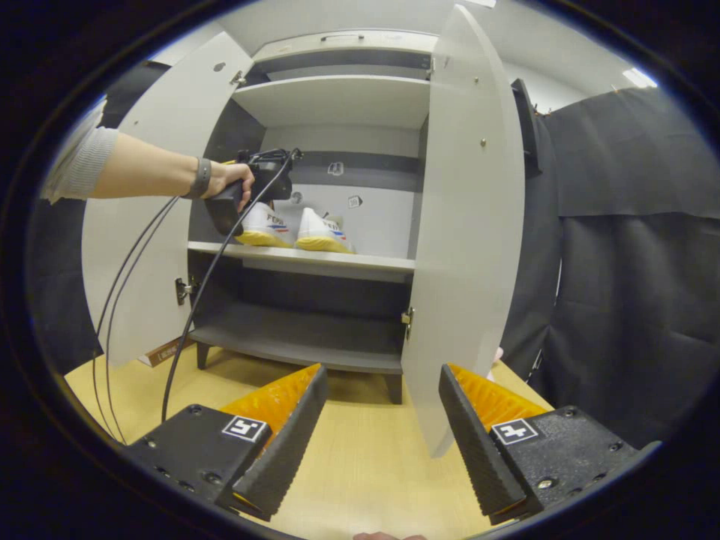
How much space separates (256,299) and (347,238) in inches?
13.01

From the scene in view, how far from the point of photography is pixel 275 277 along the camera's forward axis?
641 millimetres

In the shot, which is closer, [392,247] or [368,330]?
[368,330]

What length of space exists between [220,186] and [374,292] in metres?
0.462

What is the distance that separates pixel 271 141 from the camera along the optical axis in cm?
63.2

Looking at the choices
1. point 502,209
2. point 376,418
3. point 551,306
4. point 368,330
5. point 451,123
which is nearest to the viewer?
point 502,209

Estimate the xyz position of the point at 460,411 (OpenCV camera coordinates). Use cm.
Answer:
(4.6, 7.7, 8.9)

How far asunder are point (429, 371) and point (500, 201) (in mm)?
211

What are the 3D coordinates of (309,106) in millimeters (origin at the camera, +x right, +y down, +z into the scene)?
(-153, -508, 502)

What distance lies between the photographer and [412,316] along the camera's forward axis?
1.128 ft

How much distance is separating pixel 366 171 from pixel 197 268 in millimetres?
518

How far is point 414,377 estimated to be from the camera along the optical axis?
293 mm

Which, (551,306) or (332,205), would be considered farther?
(551,306)

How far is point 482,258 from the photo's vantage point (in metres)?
0.158

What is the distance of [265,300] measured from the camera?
64.9 cm

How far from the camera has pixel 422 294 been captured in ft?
1.010

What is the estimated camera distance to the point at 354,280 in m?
0.622
